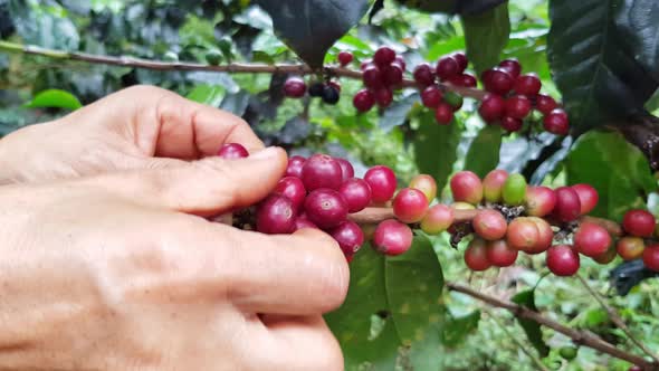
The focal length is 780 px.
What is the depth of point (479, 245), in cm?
29.4
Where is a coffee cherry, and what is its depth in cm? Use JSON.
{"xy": [325, 208], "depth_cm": 24.9}
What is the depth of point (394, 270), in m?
0.334
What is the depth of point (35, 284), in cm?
21.3
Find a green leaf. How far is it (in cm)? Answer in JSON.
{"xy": [436, 148], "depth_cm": 47.2}
